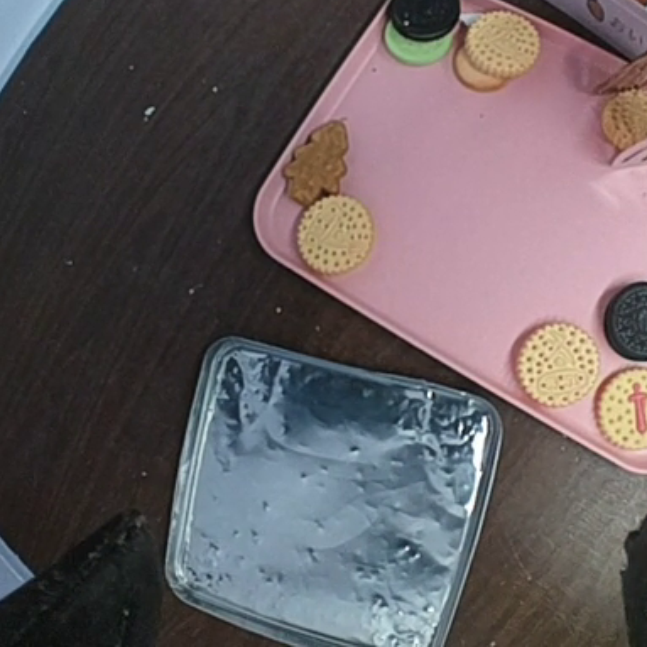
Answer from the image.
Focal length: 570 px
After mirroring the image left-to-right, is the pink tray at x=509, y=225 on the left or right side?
left
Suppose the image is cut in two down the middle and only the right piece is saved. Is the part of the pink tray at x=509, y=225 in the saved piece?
yes
